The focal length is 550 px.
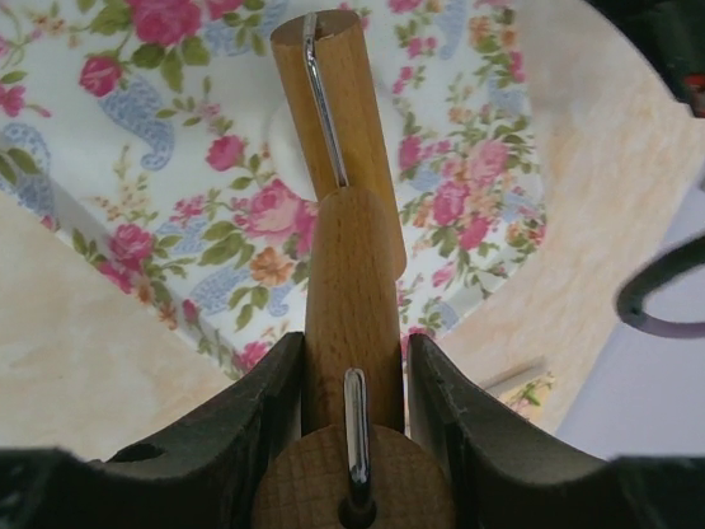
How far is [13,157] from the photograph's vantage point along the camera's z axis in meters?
0.179

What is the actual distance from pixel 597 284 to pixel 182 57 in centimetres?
44.7

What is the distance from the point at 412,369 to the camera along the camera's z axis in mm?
115

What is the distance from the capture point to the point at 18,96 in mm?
175

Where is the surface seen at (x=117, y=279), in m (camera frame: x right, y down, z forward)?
(-0.089, 0.006, 0.211)

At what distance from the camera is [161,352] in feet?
0.861

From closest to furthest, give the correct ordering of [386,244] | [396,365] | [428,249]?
[396,365] < [386,244] < [428,249]

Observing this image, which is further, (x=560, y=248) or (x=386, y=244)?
(x=560, y=248)

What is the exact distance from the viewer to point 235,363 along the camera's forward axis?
284mm

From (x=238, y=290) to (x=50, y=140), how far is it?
0.107 meters

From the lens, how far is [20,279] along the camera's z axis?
0.680 ft

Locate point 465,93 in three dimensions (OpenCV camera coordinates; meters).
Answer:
(0.059, -0.089, 0.286)

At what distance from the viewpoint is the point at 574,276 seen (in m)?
0.482

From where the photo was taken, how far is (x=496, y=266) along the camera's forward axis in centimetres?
38.7

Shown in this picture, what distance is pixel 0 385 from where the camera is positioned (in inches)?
8.87

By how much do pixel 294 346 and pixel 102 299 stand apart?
0.452ft

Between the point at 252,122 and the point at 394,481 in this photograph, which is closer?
the point at 394,481

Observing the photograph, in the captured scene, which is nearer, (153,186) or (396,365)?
(396,365)

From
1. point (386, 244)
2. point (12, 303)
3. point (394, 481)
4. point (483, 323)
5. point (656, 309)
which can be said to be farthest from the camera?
point (656, 309)

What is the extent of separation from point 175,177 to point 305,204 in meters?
0.065

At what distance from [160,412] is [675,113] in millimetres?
437

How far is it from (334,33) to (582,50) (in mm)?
221

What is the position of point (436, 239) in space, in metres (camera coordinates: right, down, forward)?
(0.052, -0.015, 0.339)
